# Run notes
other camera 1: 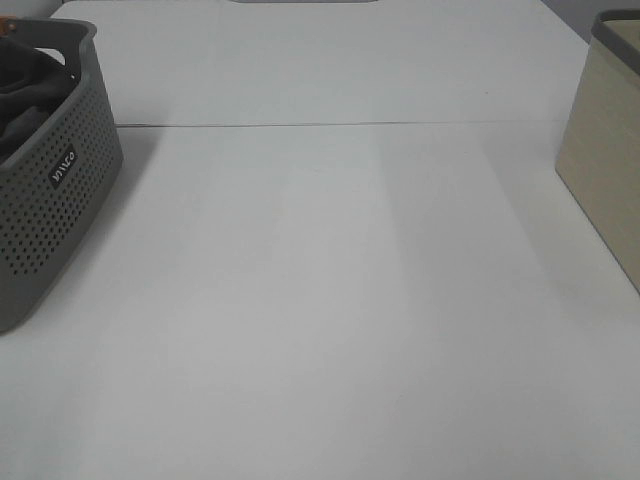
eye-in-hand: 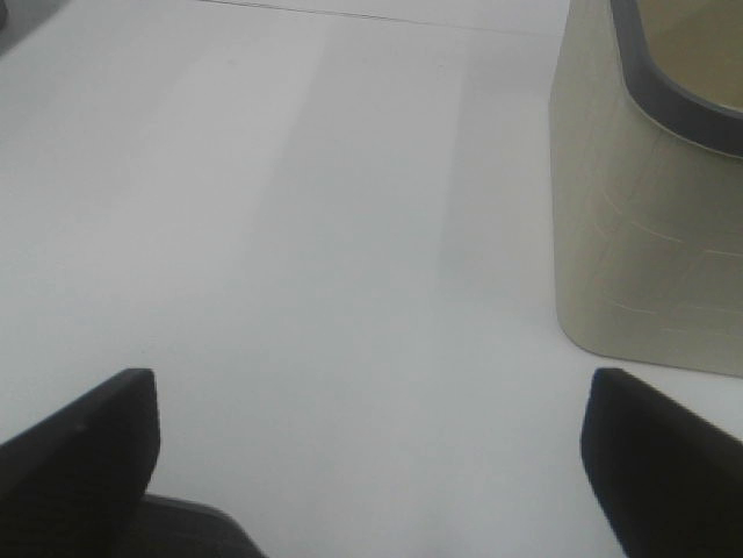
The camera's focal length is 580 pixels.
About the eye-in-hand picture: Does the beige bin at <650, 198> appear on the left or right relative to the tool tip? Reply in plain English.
Right!
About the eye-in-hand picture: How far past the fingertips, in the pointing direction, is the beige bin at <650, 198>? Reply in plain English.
About 17.7 centimetres, forward only.
